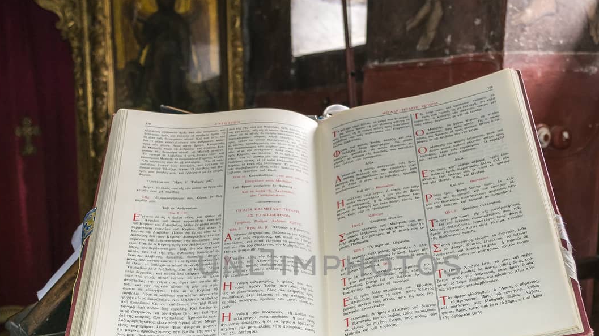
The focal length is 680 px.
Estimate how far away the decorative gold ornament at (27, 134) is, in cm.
358.8
